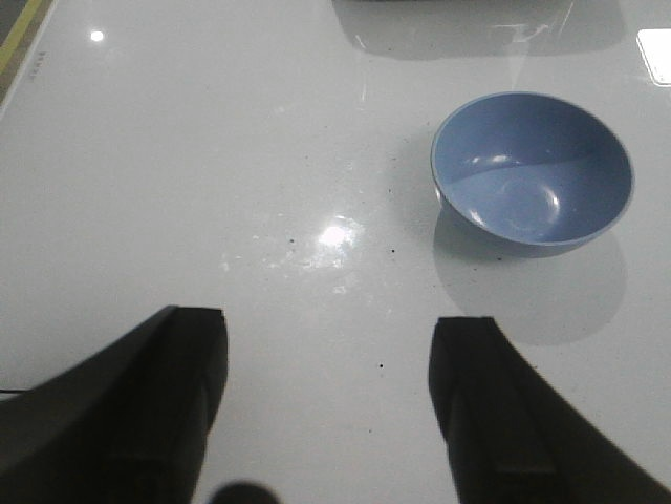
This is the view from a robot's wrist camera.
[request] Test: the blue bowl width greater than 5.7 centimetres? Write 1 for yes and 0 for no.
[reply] 1
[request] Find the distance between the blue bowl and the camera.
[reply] 40.8 centimetres.
